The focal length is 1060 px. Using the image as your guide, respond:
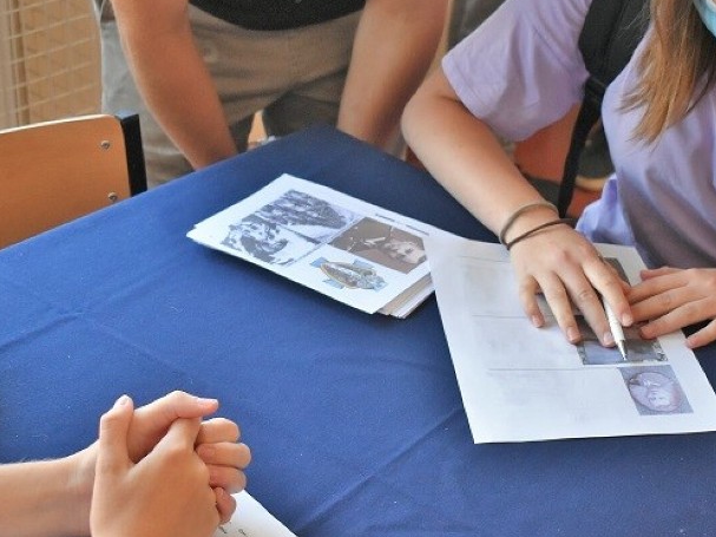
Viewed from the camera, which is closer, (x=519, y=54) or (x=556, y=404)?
(x=556, y=404)

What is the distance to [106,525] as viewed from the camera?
0.80m

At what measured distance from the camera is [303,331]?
1.09m

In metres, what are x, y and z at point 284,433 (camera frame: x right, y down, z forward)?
(-0.07, 0.15, 0.96)

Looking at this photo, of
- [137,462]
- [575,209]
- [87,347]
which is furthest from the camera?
[575,209]

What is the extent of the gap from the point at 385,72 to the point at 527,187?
49cm

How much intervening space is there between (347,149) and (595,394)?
0.54 m

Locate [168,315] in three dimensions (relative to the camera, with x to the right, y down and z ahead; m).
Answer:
(-0.19, 0.05, 1.09)

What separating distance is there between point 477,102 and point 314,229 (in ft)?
1.03

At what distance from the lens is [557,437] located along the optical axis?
3.17ft

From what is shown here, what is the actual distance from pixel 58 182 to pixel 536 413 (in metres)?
0.75

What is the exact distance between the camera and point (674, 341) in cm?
110

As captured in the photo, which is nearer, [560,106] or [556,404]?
[556,404]

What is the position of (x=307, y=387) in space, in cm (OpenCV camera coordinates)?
(-5, 11, 101)

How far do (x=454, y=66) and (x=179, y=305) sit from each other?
0.53 meters

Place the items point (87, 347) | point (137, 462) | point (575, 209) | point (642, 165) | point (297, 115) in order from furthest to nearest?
point (575, 209), point (297, 115), point (642, 165), point (87, 347), point (137, 462)

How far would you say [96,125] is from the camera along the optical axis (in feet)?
4.61

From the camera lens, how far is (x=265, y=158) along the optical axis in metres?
1.38

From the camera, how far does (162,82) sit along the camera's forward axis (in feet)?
5.14

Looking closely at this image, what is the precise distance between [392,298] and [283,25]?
0.74 m

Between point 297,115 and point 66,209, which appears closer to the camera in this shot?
point 66,209

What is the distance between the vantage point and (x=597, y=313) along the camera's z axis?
3.65 feet

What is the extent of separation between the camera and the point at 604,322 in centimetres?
110
